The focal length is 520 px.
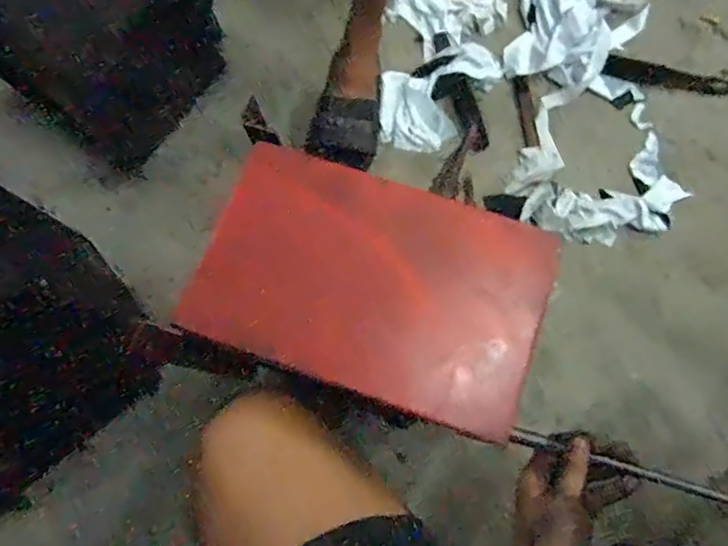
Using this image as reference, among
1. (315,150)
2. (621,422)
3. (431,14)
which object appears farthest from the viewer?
(431,14)

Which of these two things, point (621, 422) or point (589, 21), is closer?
point (621, 422)

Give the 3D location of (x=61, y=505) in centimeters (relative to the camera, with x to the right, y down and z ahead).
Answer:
(-21.5, 16.6, 37.4)

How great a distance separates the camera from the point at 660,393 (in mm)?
815

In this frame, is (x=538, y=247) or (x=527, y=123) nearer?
(x=538, y=247)

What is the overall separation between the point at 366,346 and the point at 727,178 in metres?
0.793

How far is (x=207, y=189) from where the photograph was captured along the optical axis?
1023mm

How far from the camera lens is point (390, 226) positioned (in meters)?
0.473

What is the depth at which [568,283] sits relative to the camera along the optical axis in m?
0.855

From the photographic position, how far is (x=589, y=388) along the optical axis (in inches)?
32.13

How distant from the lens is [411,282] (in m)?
0.465

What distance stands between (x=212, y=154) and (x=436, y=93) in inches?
17.38

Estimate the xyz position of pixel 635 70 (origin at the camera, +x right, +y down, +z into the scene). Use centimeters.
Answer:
(49.2, -36.7, 92.9)

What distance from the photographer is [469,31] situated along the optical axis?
0.984 metres

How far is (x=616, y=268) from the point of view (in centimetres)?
86.0

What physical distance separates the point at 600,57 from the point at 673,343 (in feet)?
1.685

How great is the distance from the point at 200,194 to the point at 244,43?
0.303 m

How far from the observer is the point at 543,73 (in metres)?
0.937

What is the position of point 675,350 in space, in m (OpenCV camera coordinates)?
(0.512, 0.127, 0.831)

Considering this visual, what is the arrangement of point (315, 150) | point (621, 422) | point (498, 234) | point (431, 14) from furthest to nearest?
point (431, 14)
point (315, 150)
point (621, 422)
point (498, 234)

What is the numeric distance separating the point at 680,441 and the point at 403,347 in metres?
0.599

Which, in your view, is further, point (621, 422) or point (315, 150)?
point (315, 150)

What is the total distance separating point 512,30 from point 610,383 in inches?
26.27
